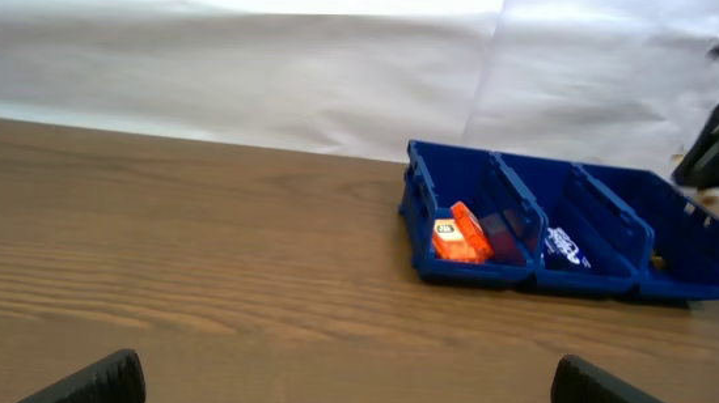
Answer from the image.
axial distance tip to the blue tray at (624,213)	31 cm
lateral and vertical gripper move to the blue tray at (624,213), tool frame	25 cm right; 10 cm down
